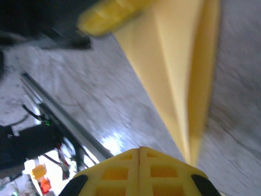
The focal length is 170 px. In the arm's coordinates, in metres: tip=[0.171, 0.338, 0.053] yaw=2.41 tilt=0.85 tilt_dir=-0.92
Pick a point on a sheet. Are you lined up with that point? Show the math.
Sheet: pixel (184, 97)
Going straight down, the gripper lands at: (178, 132)
Gap right in the picture ≈ 0.004 m
Gap up in the picture ≈ 0.027 m
Picture right, in the arm's axes = (cos(yaw), sin(yaw)) = (cos(2.41), sin(2.41)) = (-0.744, 0.668)
Picture up, in the arm's axes = (-sin(yaw), cos(yaw)) = (-0.668, -0.744)
Move = gap right × picture right + gap up × picture up = 0.004 × (-0.744, 0.668) + 0.027 × (-0.668, -0.744) = (-0.021, -0.017) m
Goal = tip + move = (0.171, 0.338) + (-0.021, -0.017) = (0.150, 0.321) m
Distance to move = √((-0.021)² + (-0.017)²) = 0.027 m
Lined up (within 0.02 m)? 0.027 ≥ 0.02, so no
